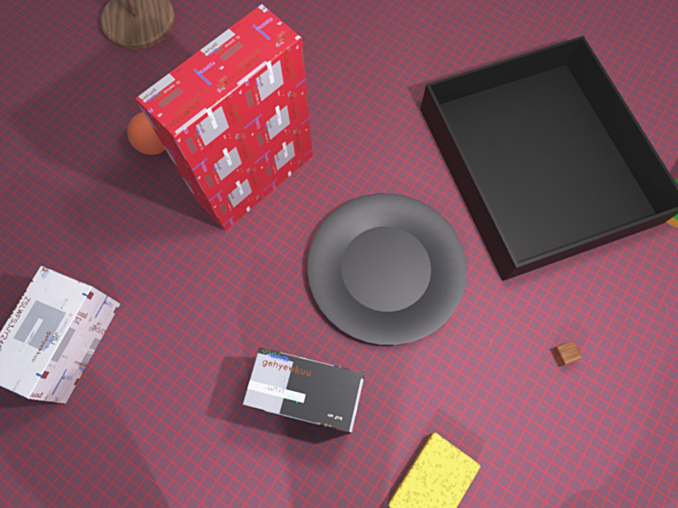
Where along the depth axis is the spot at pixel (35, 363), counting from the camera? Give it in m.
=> about 0.566 meters
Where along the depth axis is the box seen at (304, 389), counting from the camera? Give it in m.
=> about 0.558 meters
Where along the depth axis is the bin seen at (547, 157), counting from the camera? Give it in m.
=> about 0.736 meters
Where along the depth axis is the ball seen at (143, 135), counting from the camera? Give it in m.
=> about 0.693 meters
